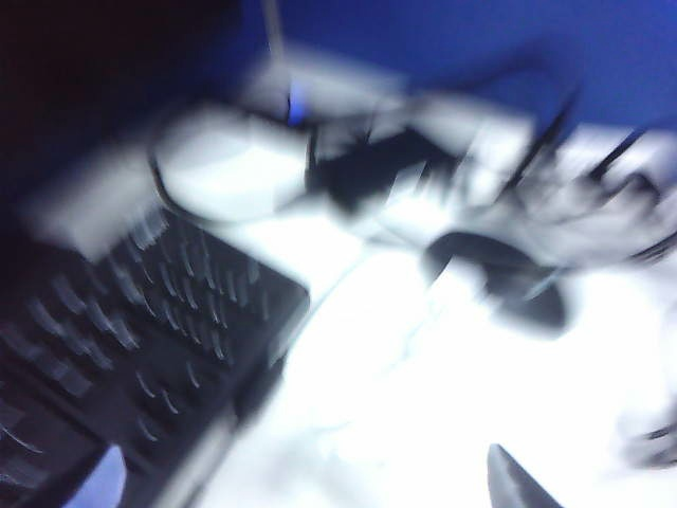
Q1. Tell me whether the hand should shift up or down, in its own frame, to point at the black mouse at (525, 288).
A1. down

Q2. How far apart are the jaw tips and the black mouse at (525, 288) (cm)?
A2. 26.7

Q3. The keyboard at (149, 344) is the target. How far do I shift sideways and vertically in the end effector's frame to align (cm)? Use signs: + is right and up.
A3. [-10.7, -10.2]

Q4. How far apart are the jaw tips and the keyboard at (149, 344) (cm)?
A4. 21.3

